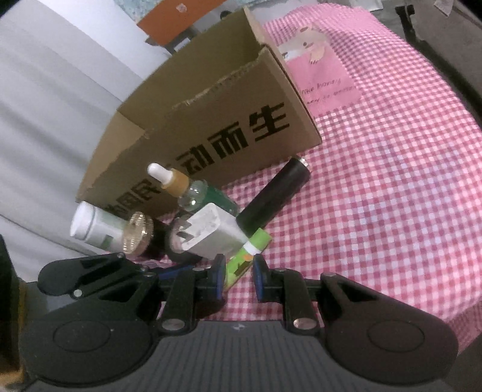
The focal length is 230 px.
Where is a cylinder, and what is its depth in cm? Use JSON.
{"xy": [293, 176], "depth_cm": 17.5}
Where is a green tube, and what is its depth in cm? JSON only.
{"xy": [240, 263], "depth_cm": 17.7}
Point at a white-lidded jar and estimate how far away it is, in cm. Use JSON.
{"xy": [94, 226], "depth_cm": 23.3}
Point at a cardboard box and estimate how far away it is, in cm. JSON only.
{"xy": [221, 112], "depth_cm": 15.0}
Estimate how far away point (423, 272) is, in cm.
10.5
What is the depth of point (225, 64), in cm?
30.5
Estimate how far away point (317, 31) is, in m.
0.263
